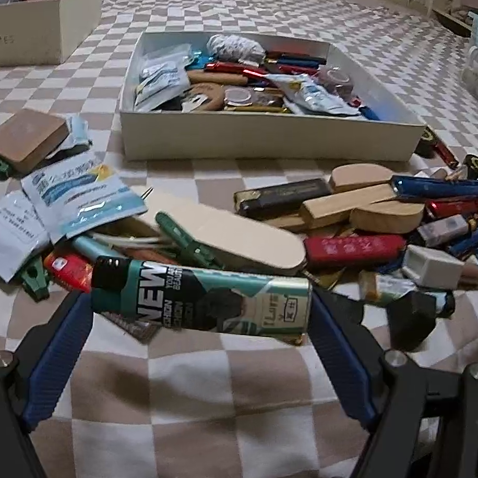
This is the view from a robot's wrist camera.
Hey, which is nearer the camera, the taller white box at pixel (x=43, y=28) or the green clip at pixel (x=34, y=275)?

the green clip

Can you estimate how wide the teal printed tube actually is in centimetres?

~2.1 cm

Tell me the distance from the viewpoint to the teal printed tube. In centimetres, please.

~10.8 cm

